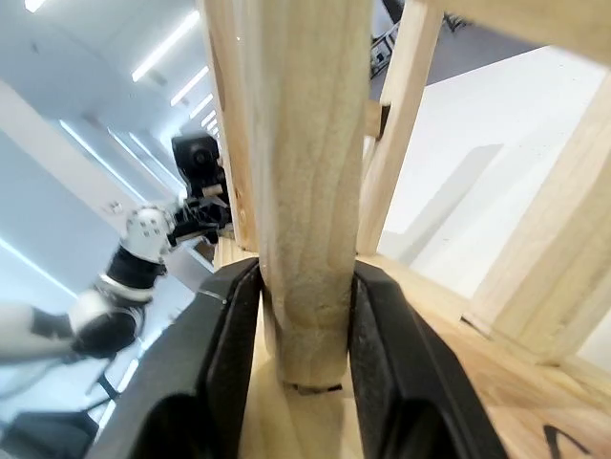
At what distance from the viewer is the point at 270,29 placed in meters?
0.060

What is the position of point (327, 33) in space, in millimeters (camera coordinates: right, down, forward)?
(5, -44, 60)

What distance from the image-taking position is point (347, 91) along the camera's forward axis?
0.213 ft

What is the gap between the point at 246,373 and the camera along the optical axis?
0.077m

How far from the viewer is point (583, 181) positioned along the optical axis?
0.362ft

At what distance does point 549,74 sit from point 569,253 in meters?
0.347

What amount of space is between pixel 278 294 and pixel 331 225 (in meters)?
0.024

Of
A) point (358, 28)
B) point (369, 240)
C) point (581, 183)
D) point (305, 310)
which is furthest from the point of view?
point (369, 240)

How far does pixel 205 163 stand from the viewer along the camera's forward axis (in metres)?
0.296

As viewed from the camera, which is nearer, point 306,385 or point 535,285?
point 306,385

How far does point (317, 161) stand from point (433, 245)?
0.208 m

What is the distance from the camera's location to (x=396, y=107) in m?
0.204

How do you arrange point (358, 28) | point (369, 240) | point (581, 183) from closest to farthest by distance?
point (358, 28)
point (581, 183)
point (369, 240)

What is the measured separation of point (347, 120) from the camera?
0.067 metres

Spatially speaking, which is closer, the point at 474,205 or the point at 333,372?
the point at 333,372

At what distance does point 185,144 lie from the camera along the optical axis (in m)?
0.282

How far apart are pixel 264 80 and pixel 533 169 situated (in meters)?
0.259

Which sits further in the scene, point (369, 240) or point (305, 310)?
point (369, 240)

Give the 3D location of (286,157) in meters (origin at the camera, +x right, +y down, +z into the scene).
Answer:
(-0.004, -0.021, 0.067)

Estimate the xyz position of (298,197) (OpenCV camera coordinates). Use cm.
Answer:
(-0.1, -1.2, 7.0)

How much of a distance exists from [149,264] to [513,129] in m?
0.438

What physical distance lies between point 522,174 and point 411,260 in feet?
0.369

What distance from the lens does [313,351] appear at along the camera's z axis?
8.6 cm
